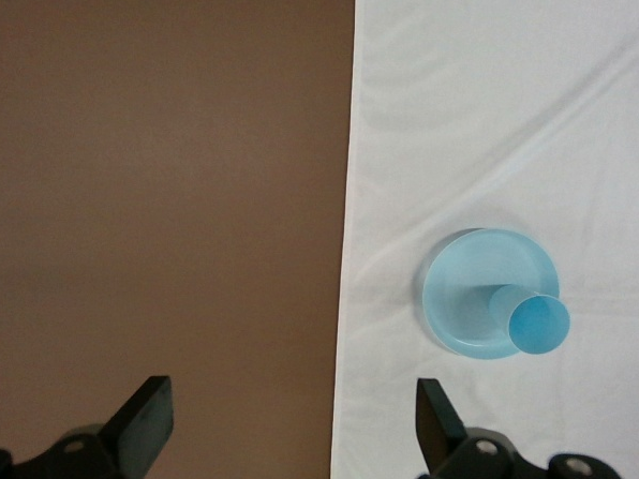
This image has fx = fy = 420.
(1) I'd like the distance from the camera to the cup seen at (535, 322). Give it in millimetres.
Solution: 520 millimetres
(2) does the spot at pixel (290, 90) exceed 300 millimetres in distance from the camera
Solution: yes
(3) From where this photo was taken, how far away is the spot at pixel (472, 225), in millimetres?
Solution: 564 millimetres
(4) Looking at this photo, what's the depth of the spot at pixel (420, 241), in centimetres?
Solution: 57 centimetres
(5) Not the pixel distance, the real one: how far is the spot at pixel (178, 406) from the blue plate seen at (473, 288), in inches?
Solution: 18 inches
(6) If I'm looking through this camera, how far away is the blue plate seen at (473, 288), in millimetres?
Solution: 573 millimetres
